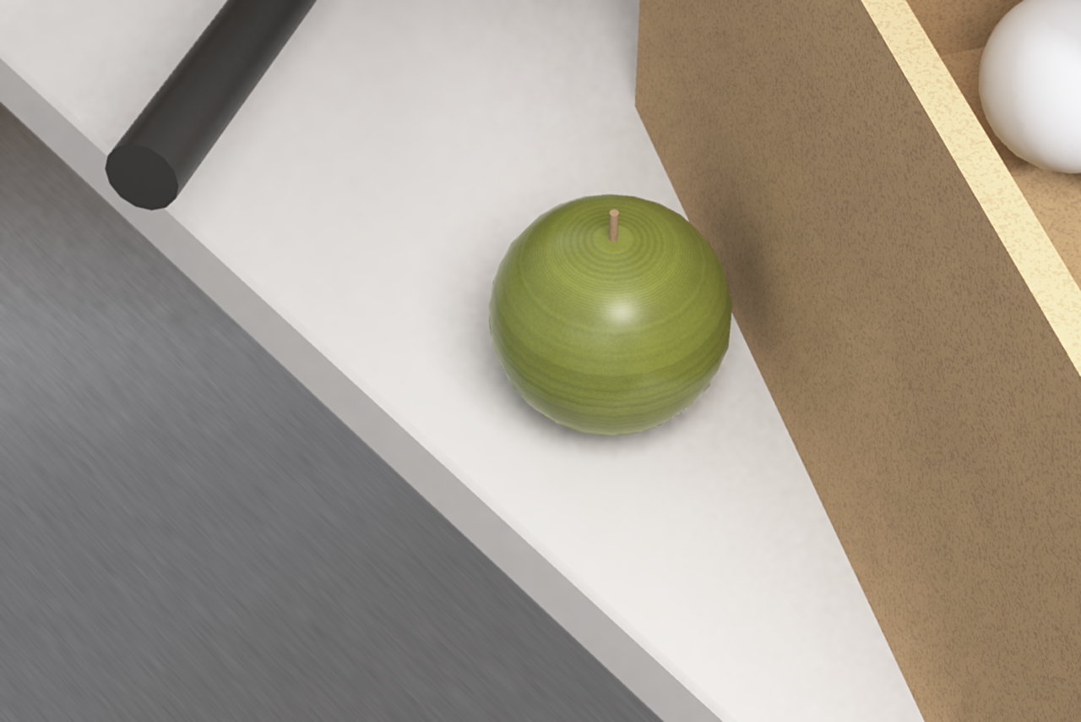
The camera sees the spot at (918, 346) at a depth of 54.4 centimetres.
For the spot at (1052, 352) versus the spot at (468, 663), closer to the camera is the spot at (1052, 352).
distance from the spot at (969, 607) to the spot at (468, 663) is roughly 95.5 centimetres
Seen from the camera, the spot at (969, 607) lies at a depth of 55.1 centimetres.
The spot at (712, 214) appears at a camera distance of 69.0 centimetres.
